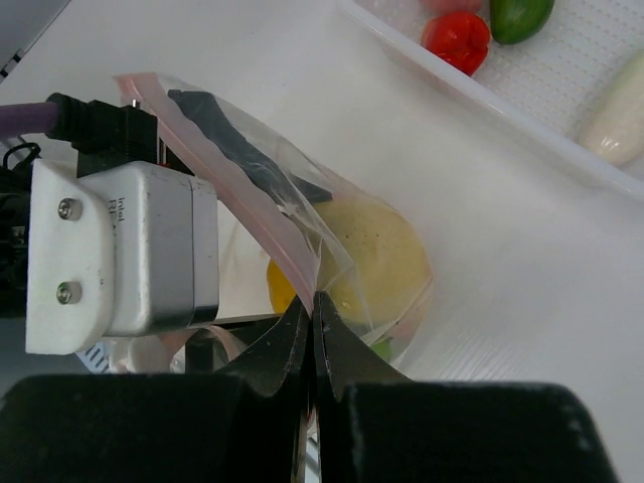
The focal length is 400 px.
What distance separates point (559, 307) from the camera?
37.8 centimetres

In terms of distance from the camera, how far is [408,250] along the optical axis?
0.232 meters

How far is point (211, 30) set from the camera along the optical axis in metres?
0.504

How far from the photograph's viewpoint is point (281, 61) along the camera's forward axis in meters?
0.477

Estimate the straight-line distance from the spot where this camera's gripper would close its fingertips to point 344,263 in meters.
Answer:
0.056

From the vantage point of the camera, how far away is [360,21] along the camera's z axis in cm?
35.3

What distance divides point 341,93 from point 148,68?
26.5cm

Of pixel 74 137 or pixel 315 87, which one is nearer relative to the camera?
pixel 74 137

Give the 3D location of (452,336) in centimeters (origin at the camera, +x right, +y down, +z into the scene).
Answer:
(13.0, 9.2, 39.3)

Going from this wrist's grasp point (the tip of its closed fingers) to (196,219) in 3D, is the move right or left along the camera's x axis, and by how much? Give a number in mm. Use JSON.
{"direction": "left", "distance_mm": 29}

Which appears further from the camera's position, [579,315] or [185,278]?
[579,315]

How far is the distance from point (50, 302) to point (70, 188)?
2.9cm

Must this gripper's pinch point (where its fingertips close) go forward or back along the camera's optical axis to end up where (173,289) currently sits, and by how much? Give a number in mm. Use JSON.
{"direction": "back", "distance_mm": 56}

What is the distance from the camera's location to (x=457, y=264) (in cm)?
40.3

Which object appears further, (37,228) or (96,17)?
(96,17)

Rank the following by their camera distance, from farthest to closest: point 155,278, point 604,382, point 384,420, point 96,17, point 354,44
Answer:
point 96,17 → point 354,44 → point 604,382 → point 155,278 → point 384,420

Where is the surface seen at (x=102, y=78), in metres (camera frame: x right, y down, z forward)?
(-0.297, -0.224, 0.527)

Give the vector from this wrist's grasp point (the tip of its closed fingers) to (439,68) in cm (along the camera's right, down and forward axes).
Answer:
(10.2, -16.8, 18.1)

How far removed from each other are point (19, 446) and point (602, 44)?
1.754 feet

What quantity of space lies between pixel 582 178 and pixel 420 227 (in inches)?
6.31

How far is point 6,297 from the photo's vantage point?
16.3cm

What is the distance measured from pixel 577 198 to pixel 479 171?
97mm

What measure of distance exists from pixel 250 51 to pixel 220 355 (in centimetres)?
44.2

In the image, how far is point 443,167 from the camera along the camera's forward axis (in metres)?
0.420

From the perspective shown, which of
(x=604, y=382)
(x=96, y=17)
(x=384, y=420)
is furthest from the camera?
(x=96, y=17)

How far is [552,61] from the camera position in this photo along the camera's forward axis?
41.0cm

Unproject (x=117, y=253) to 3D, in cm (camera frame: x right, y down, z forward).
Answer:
(-4.7, 0.2, 9.1)
